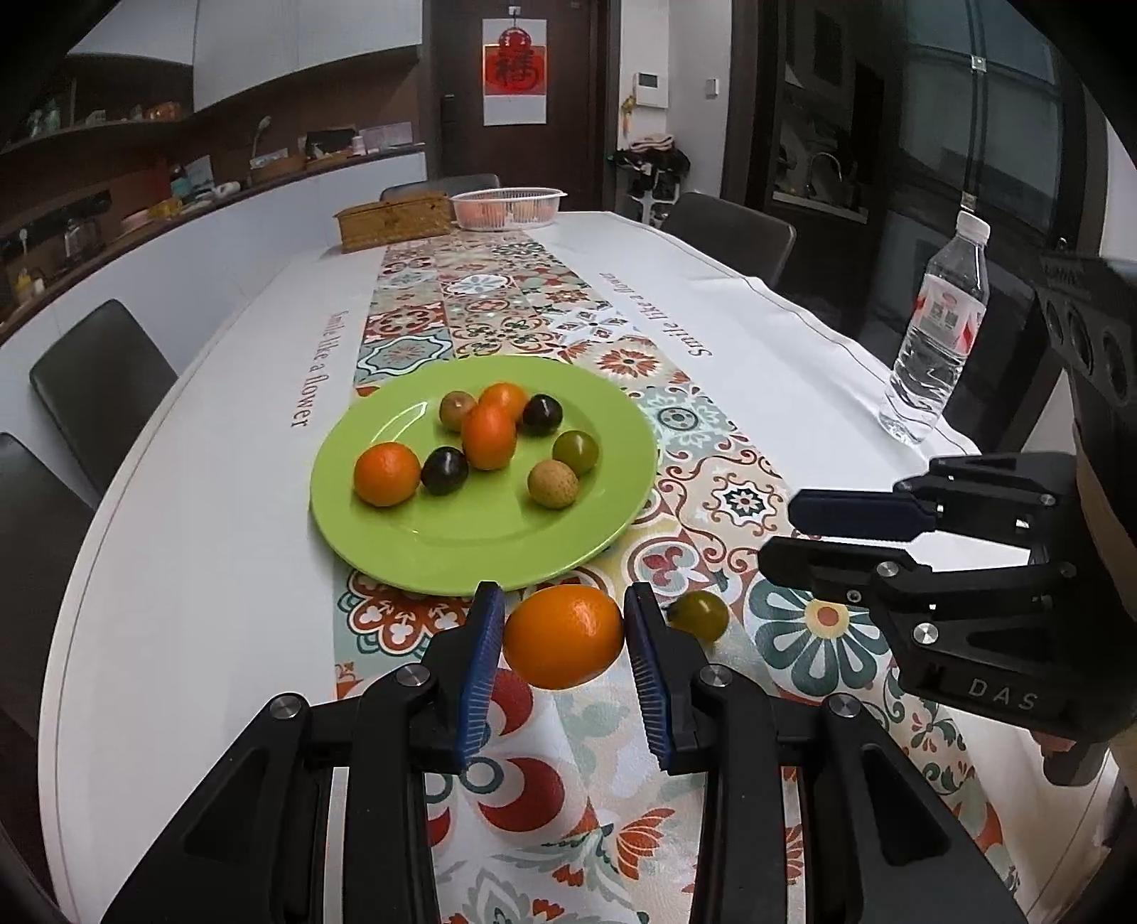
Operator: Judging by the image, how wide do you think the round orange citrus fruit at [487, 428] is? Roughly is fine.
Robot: 3 cm.
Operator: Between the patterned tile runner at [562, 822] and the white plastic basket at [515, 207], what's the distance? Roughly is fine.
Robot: 96 cm.
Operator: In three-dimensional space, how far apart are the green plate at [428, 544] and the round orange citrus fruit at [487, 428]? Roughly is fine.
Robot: 7 cm.
